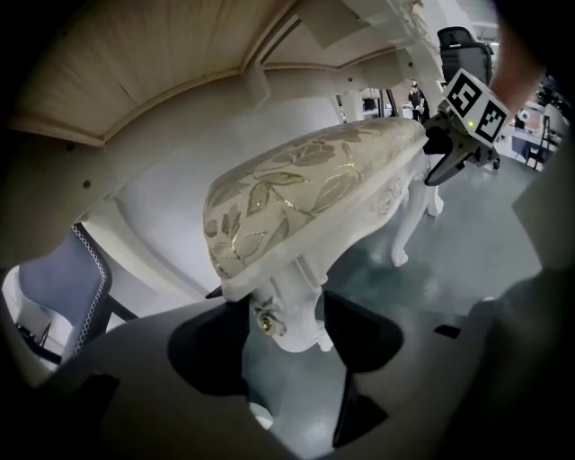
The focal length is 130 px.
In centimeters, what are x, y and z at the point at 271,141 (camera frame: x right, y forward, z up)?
(-5.1, 40.2, 29.4)

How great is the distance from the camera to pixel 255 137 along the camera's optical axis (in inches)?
14.59

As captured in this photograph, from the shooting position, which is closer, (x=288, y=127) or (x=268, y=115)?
(x=268, y=115)

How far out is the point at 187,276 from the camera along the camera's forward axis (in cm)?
36.7

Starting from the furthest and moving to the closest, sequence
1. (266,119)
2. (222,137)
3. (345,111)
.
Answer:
(345,111)
(266,119)
(222,137)

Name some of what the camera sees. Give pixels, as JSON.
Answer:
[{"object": "carved white table", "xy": [135, 64]}, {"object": "small gold rosette", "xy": [266, 317]}, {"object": "upholstered stool", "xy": [306, 181]}, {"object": "blue-grey chair", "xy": [62, 287]}]

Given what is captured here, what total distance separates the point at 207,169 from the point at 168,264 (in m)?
0.299

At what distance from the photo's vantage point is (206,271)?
0.410m

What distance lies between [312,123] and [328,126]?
10.4cm

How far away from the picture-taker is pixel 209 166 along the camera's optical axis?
13.03 inches

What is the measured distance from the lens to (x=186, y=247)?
353mm

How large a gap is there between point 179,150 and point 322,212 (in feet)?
1.335

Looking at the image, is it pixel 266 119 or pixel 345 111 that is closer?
pixel 266 119

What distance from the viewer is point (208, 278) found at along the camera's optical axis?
16.54 inches

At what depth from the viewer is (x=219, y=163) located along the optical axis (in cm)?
34.3

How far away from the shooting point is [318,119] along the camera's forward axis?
0.471m

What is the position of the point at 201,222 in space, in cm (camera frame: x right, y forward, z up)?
(-25.4, 36.4, 2.2)

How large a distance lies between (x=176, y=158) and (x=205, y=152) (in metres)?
0.080
